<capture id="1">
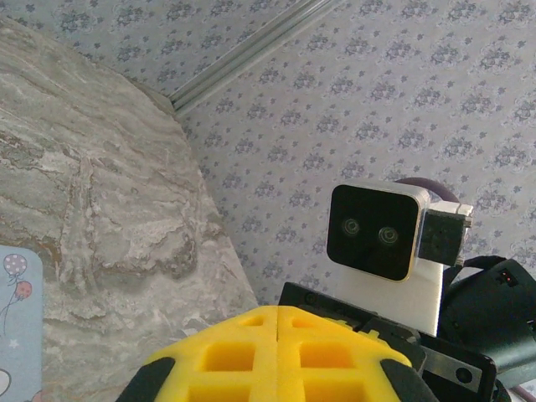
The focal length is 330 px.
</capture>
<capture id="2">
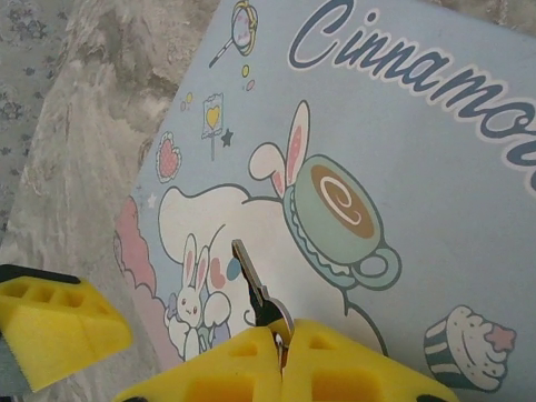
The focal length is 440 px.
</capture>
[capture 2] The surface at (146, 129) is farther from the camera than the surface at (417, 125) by 25 cm.
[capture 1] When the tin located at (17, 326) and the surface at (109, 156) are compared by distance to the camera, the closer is the tin located at (17, 326).
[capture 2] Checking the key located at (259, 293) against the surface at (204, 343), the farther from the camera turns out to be the surface at (204, 343).
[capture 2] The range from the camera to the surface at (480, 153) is 8 cm.
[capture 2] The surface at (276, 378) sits 7 cm from the camera.
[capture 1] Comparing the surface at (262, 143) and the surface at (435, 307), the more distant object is the surface at (262, 143).
